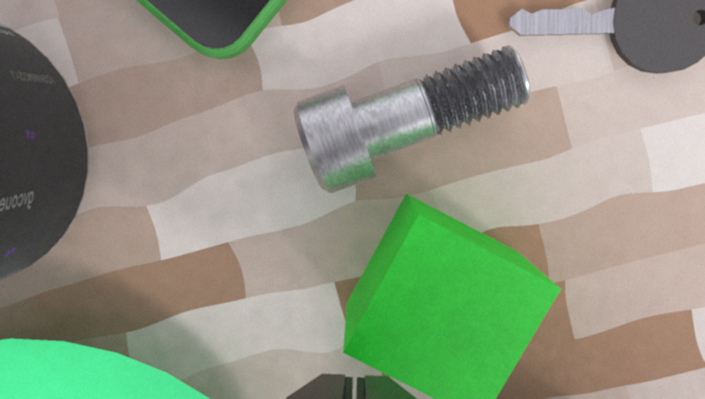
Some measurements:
**What's the straight distance from the key located at 630,31 over to the block located at 445,306?
Options: 2.6 cm | 16.1 cm | 8.8 cm | 4.8 cm**
8.8 cm

**In this picture, how far from the camera is the bolt located at 403,115?
Options: 14.1 cm | 6.6 cm | 30.0 cm**
14.1 cm

**Estimate the camera's range to the block located at 445,306.
Options: 13.1 cm | 7.9 cm**
13.1 cm

